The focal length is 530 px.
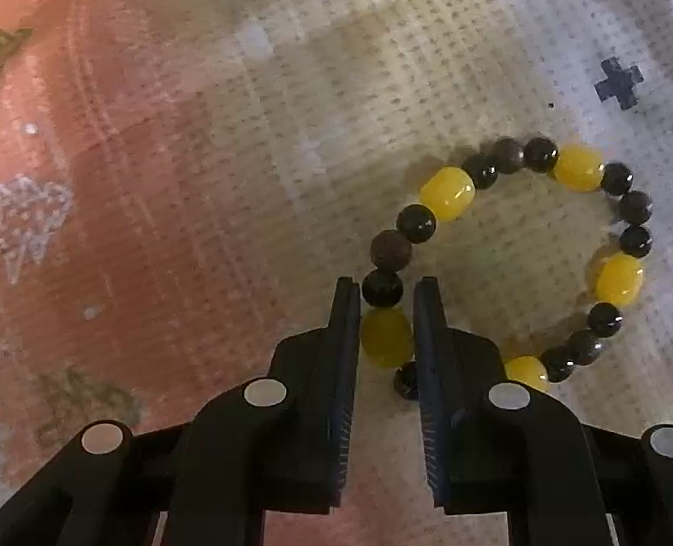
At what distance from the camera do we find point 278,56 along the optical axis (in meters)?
0.143

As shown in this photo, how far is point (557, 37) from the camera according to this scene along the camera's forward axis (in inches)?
5.29

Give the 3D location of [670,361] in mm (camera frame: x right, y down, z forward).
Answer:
(95, 30, 130)

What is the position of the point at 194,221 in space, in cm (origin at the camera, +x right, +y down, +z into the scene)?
(-4.1, -1.4, 14.7)

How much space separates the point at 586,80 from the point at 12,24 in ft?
0.665

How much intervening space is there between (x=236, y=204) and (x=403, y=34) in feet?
0.225

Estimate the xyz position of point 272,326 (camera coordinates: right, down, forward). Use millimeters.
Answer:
(-17, 15, 143)

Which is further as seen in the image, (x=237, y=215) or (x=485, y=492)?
(x=237, y=215)

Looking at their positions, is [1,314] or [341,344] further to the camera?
[1,314]

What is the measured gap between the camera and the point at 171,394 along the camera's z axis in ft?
0.475

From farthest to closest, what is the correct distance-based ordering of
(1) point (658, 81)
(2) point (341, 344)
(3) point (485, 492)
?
(1) point (658, 81) > (2) point (341, 344) > (3) point (485, 492)

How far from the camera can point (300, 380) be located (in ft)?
0.298

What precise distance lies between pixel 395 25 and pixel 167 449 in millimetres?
125

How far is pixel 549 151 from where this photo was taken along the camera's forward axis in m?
0.131

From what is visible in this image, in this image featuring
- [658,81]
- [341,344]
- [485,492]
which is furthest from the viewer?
[658,81]

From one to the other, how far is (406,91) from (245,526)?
0.390 ft

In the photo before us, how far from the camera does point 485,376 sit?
0.089m

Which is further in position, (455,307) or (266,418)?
(455,307)

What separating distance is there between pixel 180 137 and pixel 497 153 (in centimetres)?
9.1

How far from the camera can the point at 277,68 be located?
0.471 ft

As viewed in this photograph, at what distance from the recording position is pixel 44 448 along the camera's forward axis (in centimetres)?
14.5

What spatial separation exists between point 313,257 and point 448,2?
0.084m

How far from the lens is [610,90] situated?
5.24 inches
